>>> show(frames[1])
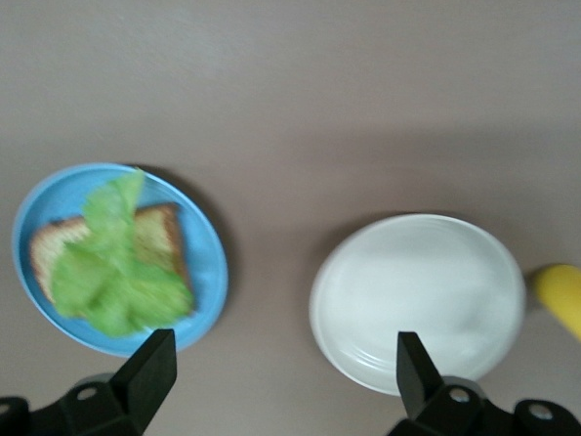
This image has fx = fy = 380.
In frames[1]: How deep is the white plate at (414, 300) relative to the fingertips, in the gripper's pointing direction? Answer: 8.0 inches forward.
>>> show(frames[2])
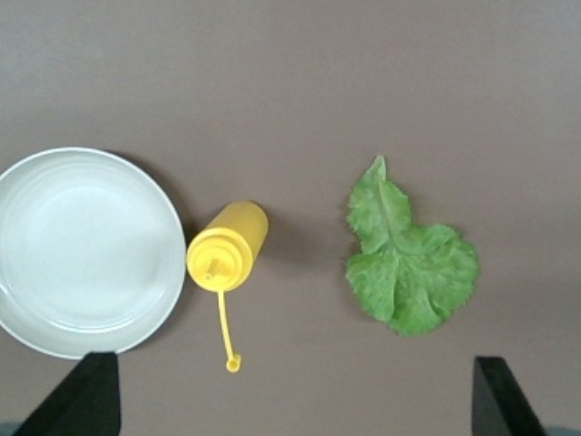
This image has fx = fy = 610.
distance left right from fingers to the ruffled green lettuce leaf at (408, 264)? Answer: Looks like 3.1 inches right.
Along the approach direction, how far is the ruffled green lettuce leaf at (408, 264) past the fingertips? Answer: 15.6 inches more.
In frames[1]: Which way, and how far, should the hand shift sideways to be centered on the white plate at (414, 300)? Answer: Probably 4.4 inches right.
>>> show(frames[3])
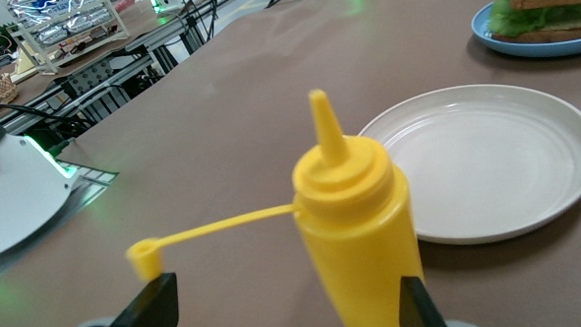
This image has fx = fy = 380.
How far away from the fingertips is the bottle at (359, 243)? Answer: 1.7 inches in a straight line.
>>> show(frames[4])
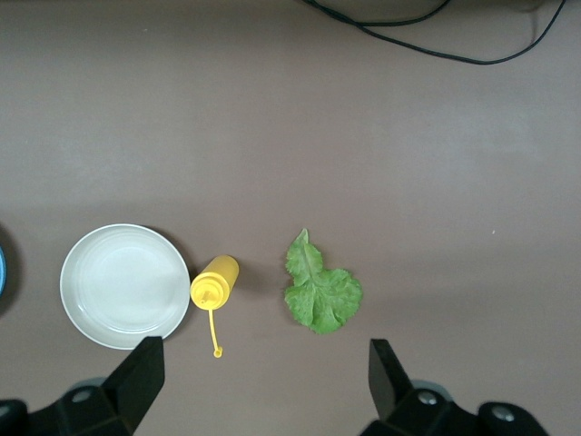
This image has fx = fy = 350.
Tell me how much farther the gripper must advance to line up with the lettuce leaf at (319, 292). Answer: I'd say 15.4 inches.
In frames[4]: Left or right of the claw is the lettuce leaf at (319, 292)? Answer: For the lettuce leaf at (319, 292), it's right.
